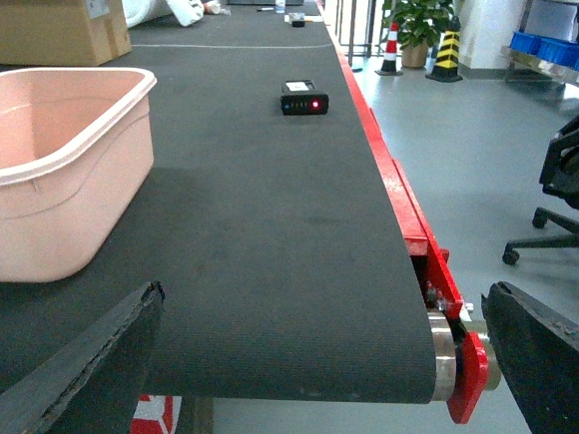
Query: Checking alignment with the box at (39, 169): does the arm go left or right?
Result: Left
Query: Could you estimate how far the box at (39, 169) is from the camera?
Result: 12.2 inches
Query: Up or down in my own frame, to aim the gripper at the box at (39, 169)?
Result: Down
